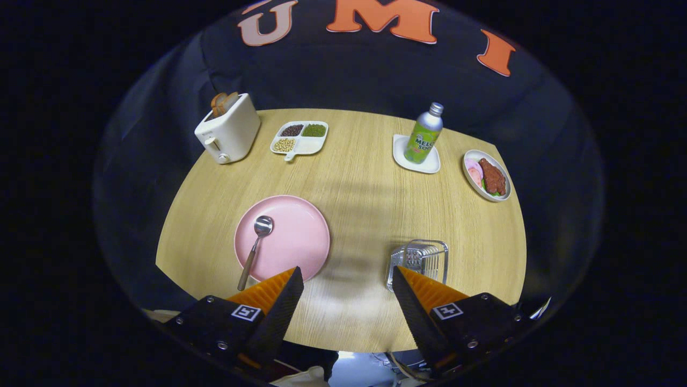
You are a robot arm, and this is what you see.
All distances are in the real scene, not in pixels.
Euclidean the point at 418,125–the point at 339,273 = 390 millimetres
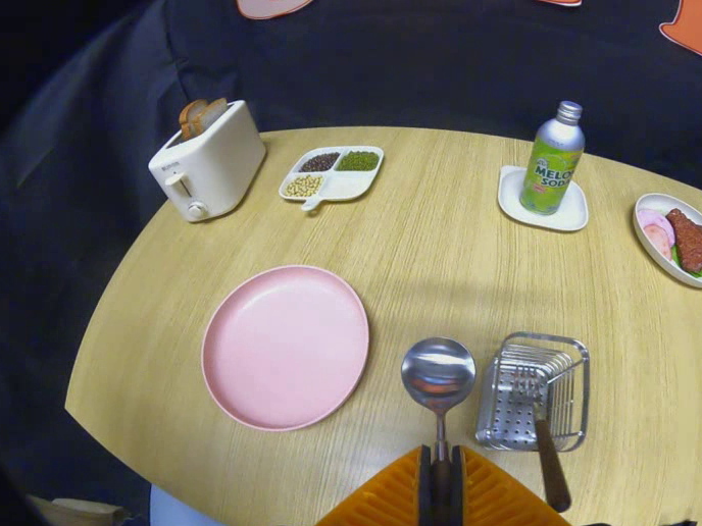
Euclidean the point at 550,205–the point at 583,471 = 387 millimetres
